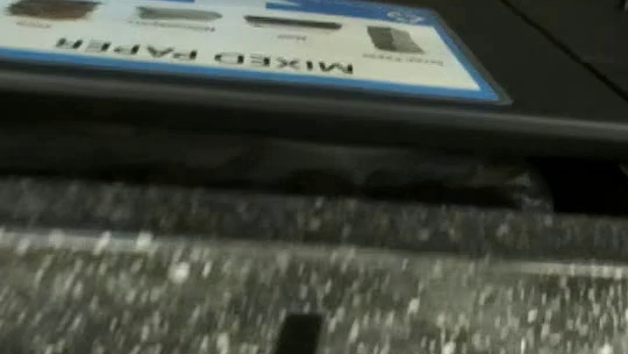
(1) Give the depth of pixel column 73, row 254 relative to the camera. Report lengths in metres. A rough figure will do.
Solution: 0.22 metres
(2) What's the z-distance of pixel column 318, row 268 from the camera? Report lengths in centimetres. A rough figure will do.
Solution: 23 centimetres
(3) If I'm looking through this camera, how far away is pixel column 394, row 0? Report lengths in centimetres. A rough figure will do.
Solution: 62 centimetres
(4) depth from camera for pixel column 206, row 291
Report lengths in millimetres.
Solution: 228 millimetres
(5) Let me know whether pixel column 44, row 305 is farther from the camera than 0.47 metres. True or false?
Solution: false
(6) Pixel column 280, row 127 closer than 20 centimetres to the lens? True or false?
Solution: false
